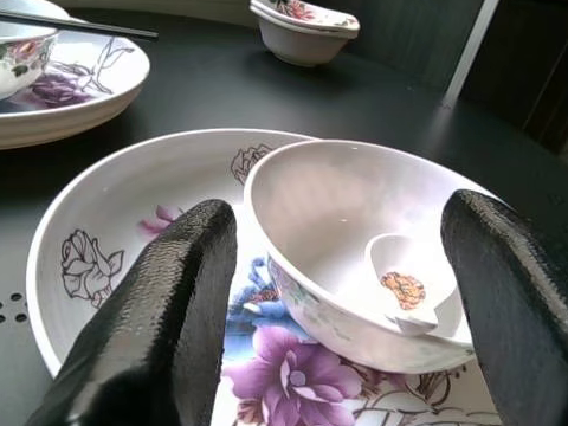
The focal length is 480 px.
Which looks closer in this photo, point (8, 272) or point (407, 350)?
point (407, 350)

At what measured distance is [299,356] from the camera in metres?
0.189

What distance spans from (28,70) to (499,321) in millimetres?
303

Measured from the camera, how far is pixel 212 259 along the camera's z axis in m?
0.079

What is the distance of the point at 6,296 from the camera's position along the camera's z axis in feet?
0.625

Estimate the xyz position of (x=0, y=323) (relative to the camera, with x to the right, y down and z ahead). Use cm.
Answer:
(-10.4, 4.0, 18.0)

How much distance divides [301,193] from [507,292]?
165mm

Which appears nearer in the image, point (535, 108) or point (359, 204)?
point (359, 204)

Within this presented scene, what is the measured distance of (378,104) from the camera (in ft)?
1.591

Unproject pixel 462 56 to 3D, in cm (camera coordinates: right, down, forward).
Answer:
(22.5, -19.8, 58.1)

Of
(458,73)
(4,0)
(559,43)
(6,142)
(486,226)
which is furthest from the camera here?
(559,43)

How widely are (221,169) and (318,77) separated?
28.8 cm

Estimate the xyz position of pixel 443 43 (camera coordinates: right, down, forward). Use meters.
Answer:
(0.205, -0.218, 0.591)

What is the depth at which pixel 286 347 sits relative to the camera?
0.627 feet

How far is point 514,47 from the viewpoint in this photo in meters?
0.643

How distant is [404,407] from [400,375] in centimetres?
1.4

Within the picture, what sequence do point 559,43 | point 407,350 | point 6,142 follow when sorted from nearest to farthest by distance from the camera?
point 407,350 < point 6,142 < point 559,43

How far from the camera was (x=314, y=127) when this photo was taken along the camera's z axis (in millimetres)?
396

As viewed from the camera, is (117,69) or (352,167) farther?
(117,69)

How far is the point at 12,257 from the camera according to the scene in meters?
0.208

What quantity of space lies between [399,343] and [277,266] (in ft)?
0.150

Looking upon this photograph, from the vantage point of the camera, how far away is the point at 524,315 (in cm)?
6.7

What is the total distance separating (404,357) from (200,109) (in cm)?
27.3
